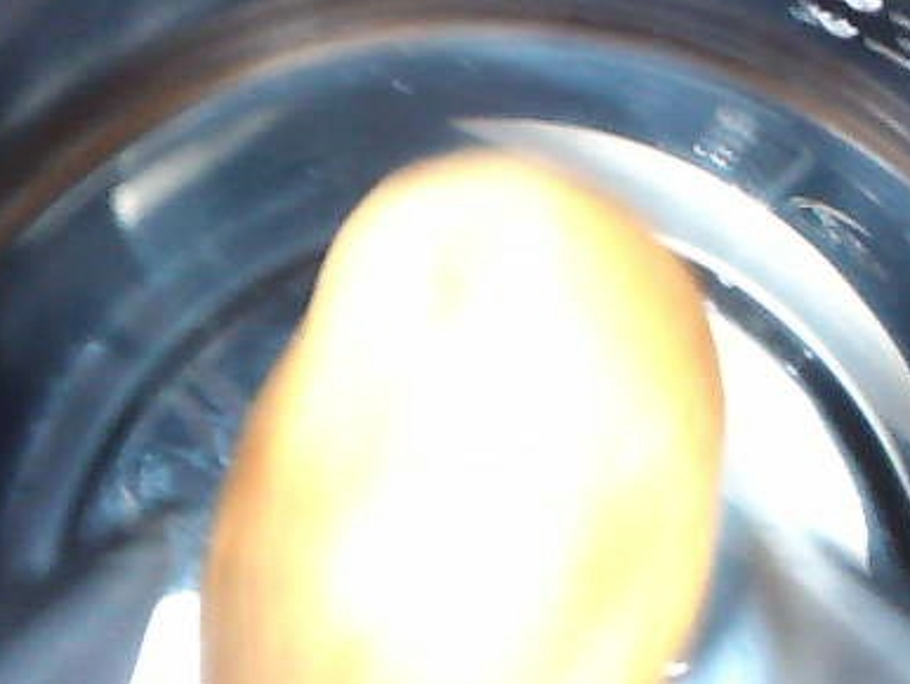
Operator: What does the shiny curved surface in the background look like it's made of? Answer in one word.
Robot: Metal
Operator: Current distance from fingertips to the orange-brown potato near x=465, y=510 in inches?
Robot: 0.5 inches.
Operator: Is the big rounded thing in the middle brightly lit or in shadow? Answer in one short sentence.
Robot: It is very brightly lit, with much of it washed out to white.
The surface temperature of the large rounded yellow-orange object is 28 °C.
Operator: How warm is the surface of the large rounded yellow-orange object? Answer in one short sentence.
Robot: Its surface temperature is 28 °C.
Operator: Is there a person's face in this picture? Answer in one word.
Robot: No
